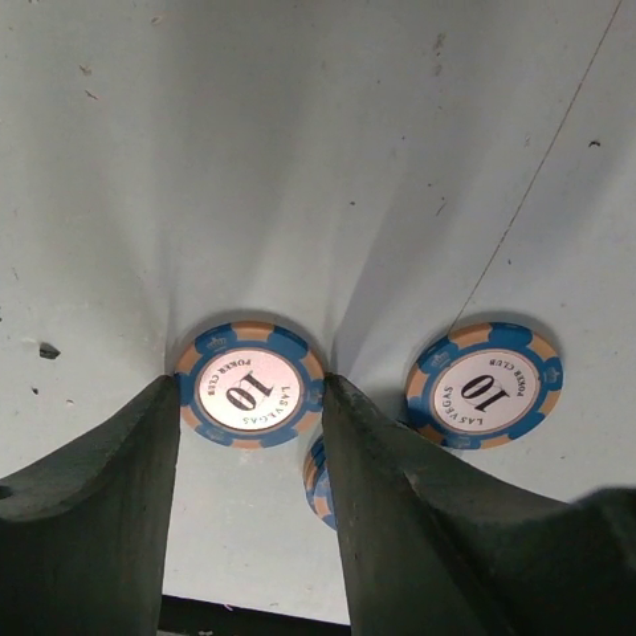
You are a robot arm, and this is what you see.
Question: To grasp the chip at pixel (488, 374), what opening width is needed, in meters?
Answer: about 0.040 m

